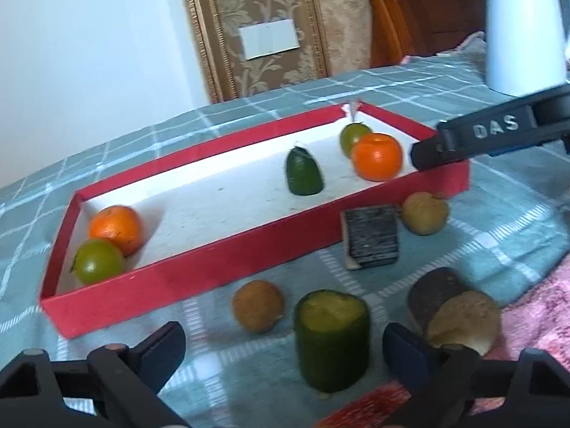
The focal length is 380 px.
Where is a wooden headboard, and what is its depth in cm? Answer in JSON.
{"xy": [424, 7], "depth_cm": 114.6}
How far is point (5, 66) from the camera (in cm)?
61.6
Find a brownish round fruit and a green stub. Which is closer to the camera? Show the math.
Brownish round fruit: pixel (259, 300), depth ≈ 18.3 cm
Green stub: pixel (304, 180), depth ≈ 29.4 cm
Comparison: 18.3 < 29.4
Closer: brownish round fruit
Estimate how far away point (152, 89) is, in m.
0.858
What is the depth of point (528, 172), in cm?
27.8
